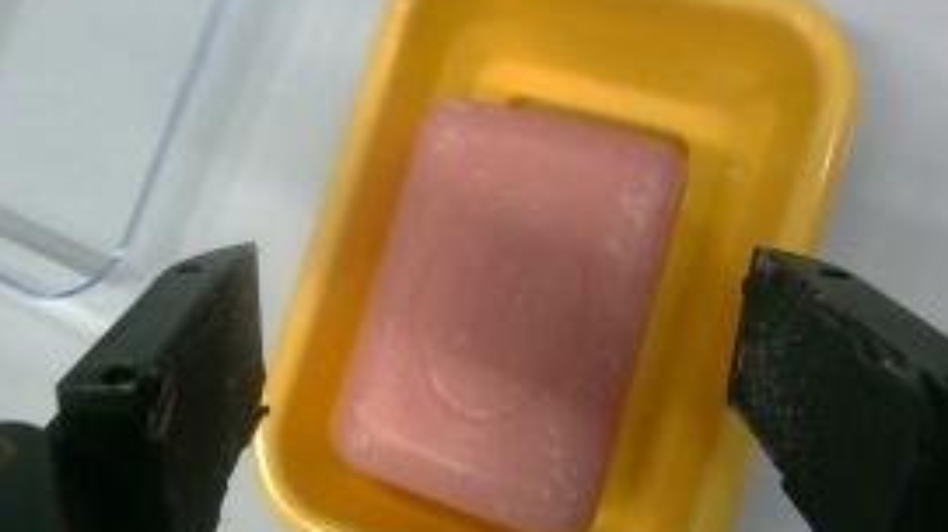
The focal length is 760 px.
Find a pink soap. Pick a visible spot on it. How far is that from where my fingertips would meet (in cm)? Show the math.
Where the fingertips would meet: at (482, 309), depth ≈ 11.2 cm
Pink soap: at (515, 309), depth ≈ 14.1 cm
Forward = object depth - fingertip depth = 14.1 - 11.2 = 2.9 cm
Right of the fingertips ≈ 0.9 cm
Down from the fingertips ≈ 0.2 cm
Distance = √(forward² + right² + down²) = √(2.9² + 0.9² + 0.2²) = 3.0 cm
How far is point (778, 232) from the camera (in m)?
0.138
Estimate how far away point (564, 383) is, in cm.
13.8
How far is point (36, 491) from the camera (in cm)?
6.1
